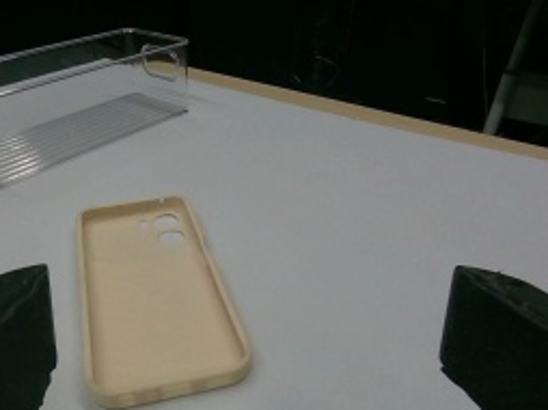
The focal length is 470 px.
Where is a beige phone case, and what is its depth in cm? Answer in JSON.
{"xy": [156, 298], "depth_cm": 27.2}
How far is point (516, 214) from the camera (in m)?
0.33
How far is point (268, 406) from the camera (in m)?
0.21
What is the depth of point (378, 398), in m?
0.21
